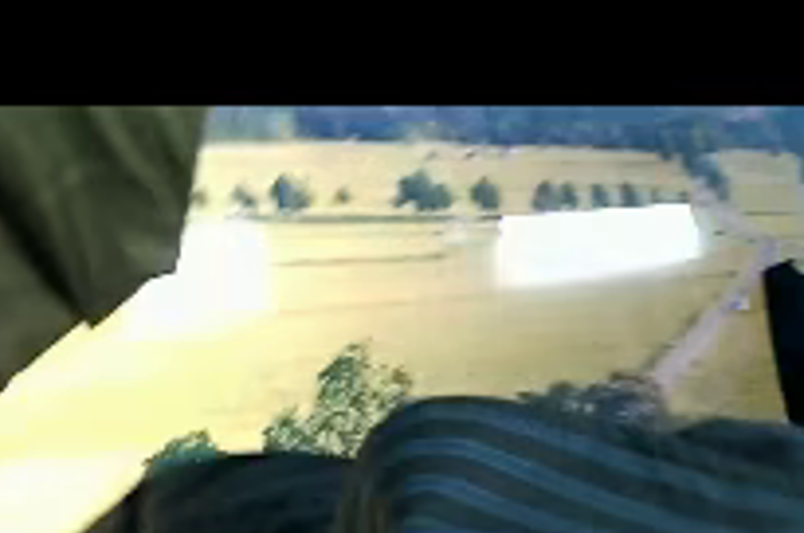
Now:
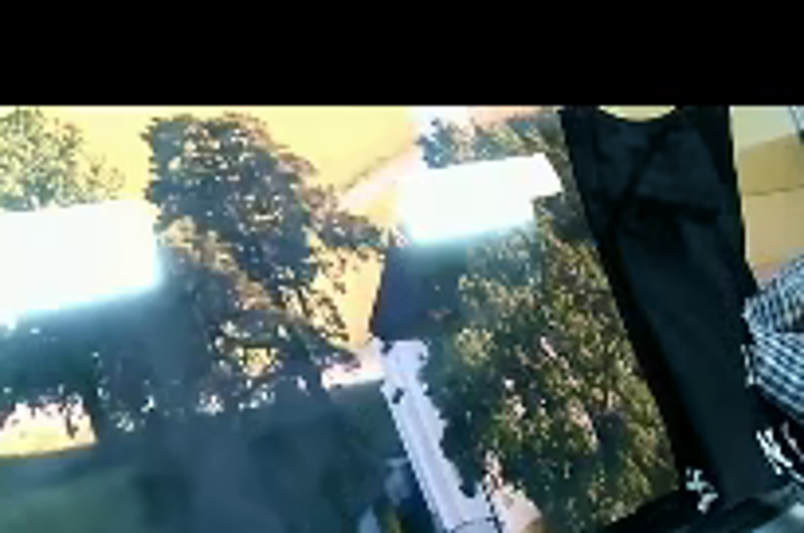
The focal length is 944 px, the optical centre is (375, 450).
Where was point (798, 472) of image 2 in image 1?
out of view
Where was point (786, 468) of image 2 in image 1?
out of view
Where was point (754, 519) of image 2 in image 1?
out of view
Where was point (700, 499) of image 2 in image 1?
out of view
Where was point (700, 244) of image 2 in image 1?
out of view
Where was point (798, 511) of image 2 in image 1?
out of view
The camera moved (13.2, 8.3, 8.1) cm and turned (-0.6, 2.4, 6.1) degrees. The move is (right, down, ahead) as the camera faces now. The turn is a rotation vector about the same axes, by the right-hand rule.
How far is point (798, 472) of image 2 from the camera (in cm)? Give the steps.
Match in image 1: out of view, so can't triangulate
Depth: about 76.4 cm
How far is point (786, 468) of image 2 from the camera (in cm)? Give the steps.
Match in image 1: out of view, so can't triangulate
Depth: about 75.7 cm
